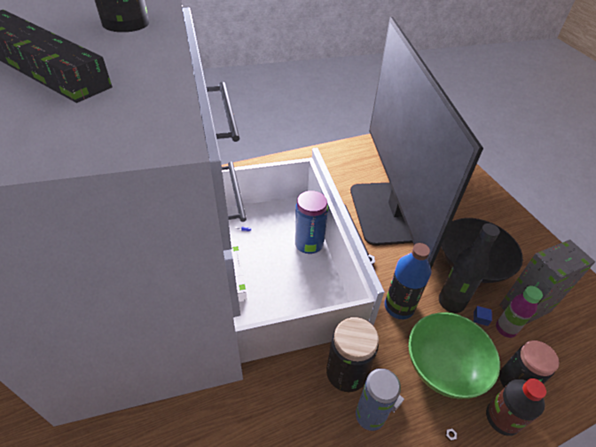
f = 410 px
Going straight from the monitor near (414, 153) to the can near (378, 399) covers 0.495 m.
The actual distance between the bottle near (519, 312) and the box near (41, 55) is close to 0.839 m.
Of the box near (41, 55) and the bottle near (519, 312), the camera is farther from the bottle.
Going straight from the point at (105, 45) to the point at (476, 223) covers 0.843 m.
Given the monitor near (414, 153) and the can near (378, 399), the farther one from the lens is the monitor.
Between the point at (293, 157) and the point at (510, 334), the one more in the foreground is the point at (510, 334).
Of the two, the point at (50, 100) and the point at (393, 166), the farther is the point at (393, 166).
